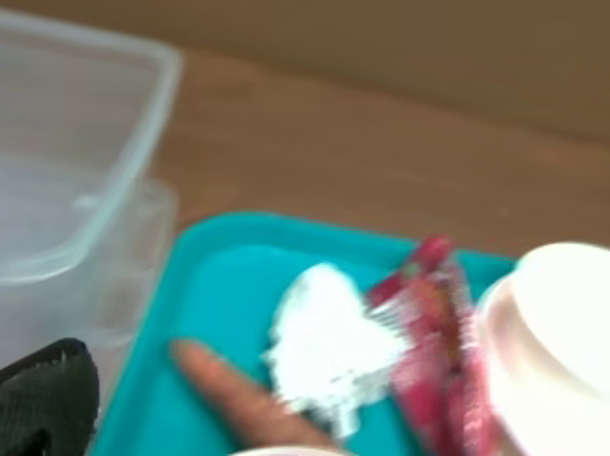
Facing the camera, which way do I nudge the carrot at (265, 426) so it gets nearer the red shiny snack wrapper at (440, 389), my right or left?
Left.
If the red shiny snack wrapper at (440, 389) and the carrot at (265, 426) were both pushed leftward across the camera's view, which of the carrot at (265, 426) or the red shiny snack wrapper at (440, 389) would be in the lead?
The carrot.
